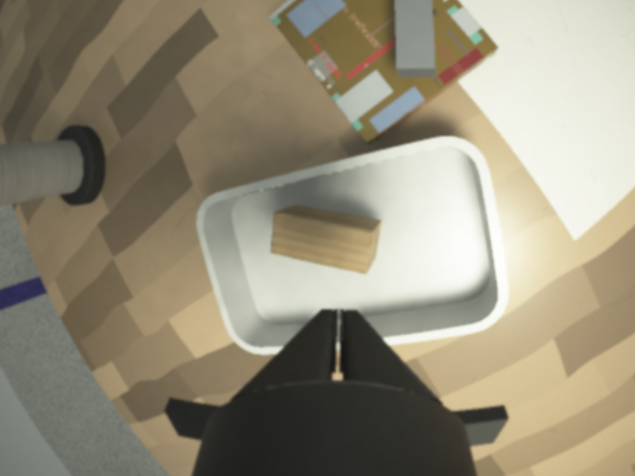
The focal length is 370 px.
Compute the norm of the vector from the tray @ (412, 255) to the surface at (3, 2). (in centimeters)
It comes to 77.4 centimeters.
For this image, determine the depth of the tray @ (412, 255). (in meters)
I'd estimate 0.260 meters.
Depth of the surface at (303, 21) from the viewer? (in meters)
I'd say 0.229 meters.
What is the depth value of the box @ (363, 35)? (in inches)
8.6 inches, roughly.
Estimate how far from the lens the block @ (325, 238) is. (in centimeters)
Close to 23.4 centimeters.
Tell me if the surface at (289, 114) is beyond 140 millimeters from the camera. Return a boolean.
True
